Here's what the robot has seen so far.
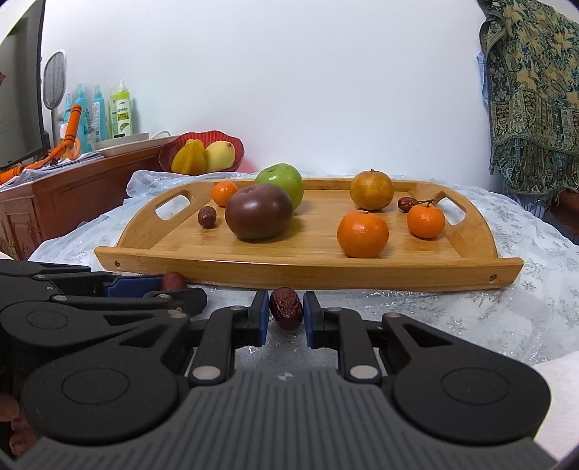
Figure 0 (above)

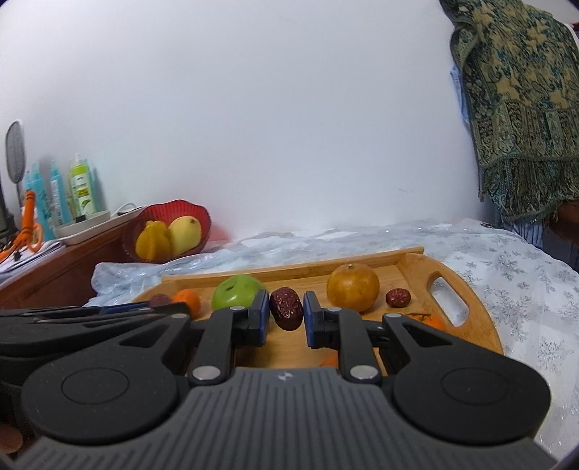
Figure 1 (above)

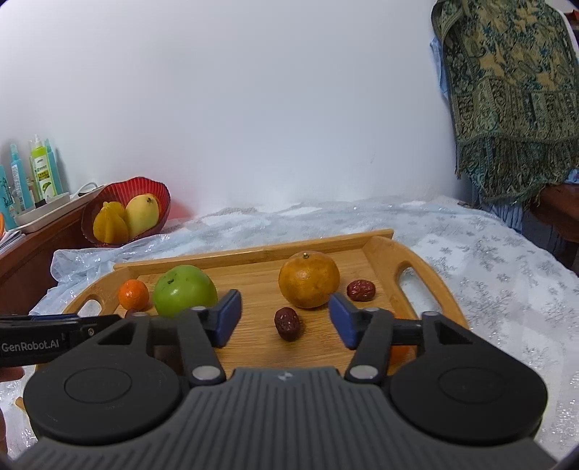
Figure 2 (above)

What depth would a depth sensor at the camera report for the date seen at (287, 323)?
8.1 in
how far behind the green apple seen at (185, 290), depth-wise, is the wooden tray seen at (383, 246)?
3.1 in
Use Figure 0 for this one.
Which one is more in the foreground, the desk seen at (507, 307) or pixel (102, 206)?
the desk seen at (507, 307)
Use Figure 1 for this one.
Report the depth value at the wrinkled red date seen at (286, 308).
5.1 in
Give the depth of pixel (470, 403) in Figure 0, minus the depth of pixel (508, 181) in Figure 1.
-15.7 in
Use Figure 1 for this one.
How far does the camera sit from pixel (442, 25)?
19.1 in
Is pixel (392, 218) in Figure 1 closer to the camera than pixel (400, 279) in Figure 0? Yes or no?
no
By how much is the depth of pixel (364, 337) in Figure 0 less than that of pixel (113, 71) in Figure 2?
17.5 in
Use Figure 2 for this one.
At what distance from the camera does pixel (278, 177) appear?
25.2 in
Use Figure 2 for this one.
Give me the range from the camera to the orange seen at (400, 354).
6.1 in
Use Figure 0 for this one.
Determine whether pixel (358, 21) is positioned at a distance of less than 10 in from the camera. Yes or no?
no
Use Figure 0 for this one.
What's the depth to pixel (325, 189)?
16.2 in
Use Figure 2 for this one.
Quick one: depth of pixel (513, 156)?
17.6 in
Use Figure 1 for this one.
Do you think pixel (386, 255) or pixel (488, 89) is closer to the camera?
pixel (386, 255)
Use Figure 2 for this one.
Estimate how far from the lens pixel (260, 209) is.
25.4 in
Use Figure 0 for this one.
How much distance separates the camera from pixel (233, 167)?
24.3 in
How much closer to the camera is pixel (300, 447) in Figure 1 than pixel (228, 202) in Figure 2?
24.9 in
